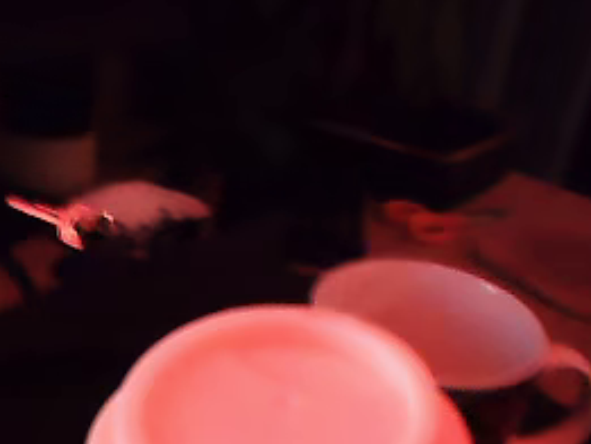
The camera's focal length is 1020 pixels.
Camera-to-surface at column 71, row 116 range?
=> Its depth is about 60.7 centimeters.
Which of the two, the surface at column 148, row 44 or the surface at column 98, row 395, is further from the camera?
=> The surface at column 148, row 44 is more distant.
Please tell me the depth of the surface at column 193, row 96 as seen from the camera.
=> Close to 65.1 centimeters.
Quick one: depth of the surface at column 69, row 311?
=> Its depth is about 46.5 centimeters.
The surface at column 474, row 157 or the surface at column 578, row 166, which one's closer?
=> The nearer one is the surface at column 474, row 157.
